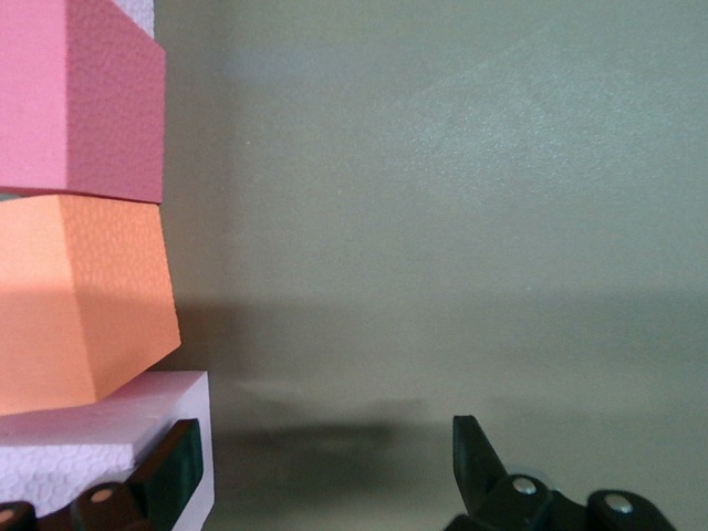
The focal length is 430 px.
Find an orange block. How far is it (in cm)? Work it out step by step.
Position in the image: (90, 318)
Edges: (90, 197), (90, 402)
Size in the image = 402 - 197 = 205 px
Actual size ≈ 6.0 cm
Distance = focal length * actual size / size in the image = 430 * 6.0 / 205 = 12.6 cm
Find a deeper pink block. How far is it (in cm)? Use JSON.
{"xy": [82, 72], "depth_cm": 11.8}
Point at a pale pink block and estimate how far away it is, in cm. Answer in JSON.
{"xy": [58, 453], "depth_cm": 11.8}
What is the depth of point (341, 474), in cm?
18.5
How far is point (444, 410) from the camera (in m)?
0.183
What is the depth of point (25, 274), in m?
0.116
